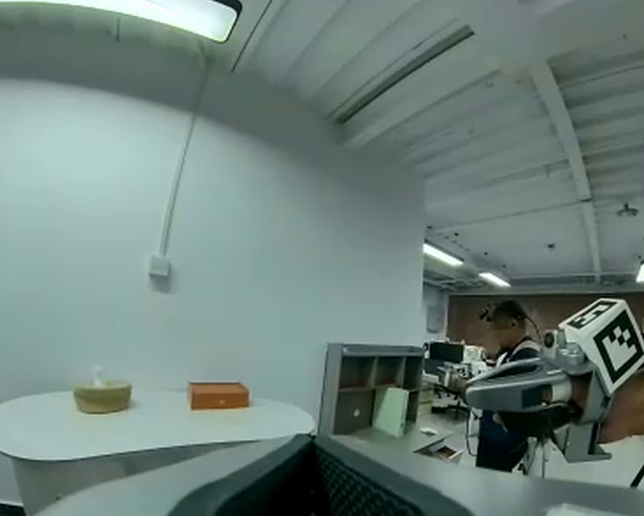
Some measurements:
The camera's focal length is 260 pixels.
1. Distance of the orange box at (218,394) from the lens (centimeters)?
The orange box at (218,394) sits about 93 cm away.
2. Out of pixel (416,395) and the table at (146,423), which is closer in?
The table at (146,423) sits closer.
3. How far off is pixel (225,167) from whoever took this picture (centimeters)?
Roughly 136 cm from the viewpoint.
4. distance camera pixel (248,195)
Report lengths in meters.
That's 1.41 m.
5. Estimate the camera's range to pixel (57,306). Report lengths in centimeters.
It's roughly 81 cm from the lens.
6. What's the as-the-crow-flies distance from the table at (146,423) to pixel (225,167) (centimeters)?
Around 125 cm.
